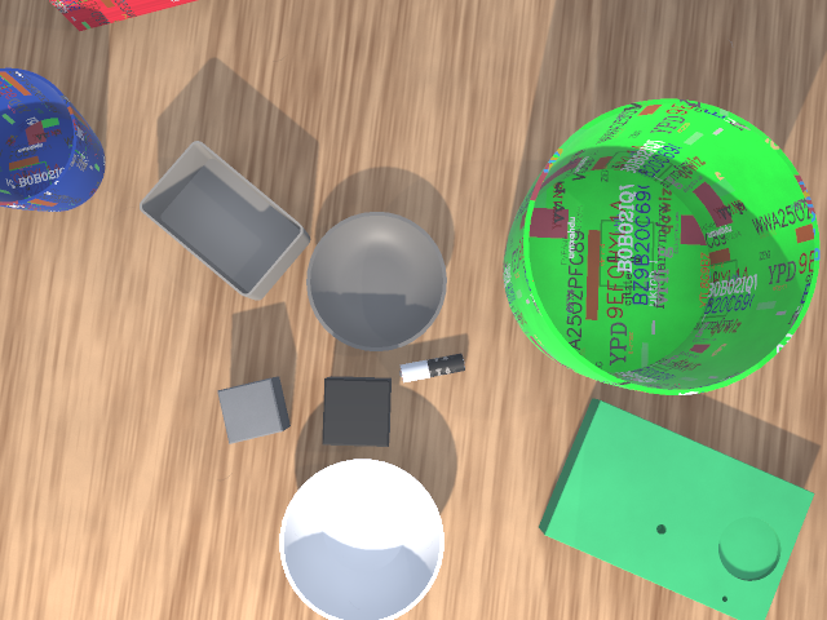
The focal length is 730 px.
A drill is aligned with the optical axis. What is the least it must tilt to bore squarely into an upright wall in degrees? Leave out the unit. 87
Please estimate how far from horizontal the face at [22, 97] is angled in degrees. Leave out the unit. 82
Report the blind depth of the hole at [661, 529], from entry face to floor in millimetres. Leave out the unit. 10
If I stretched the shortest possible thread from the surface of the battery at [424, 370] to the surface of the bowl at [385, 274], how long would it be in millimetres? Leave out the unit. 19
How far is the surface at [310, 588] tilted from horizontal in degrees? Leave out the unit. 65
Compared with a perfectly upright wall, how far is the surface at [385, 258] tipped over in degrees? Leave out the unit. 90
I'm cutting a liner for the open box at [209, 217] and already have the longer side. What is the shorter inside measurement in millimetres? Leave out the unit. 65
